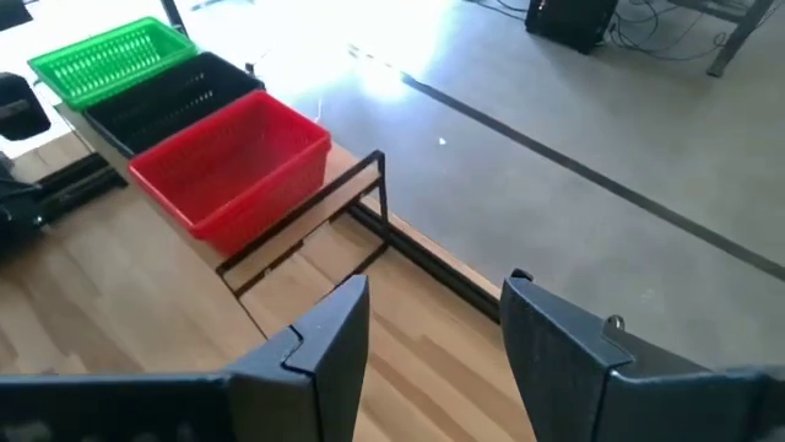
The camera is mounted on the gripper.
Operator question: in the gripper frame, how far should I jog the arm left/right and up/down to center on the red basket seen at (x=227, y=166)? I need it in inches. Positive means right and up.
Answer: [-8.0, -1.6]
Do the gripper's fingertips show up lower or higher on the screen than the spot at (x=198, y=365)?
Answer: higher
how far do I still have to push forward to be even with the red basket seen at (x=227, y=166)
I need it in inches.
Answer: 13.2
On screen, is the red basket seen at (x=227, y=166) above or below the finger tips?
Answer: above
